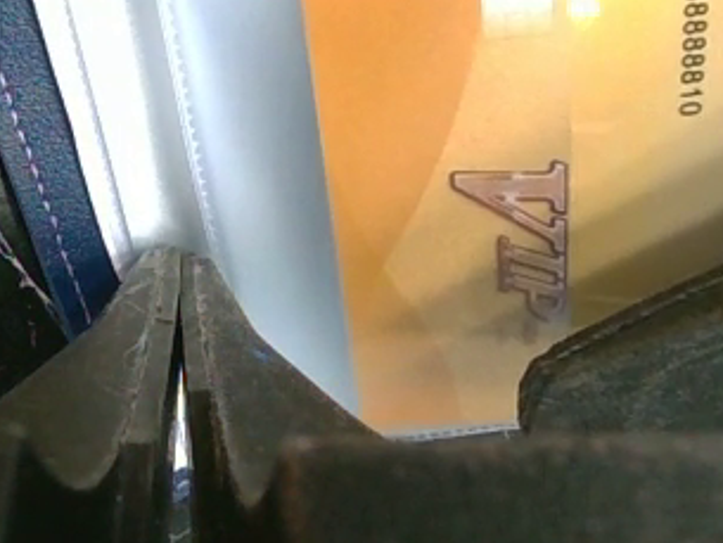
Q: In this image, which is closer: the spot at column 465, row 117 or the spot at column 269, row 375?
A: the spot at column 269, row 375
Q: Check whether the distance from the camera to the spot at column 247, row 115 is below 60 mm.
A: no
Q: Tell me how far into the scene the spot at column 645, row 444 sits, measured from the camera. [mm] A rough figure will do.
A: approximately 38 mm
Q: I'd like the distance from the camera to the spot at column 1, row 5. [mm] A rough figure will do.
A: approximately 117 mm
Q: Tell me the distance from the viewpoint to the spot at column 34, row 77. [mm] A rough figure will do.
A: approximately 122 mm
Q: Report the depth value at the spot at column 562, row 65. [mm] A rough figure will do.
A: approximately 120 mm
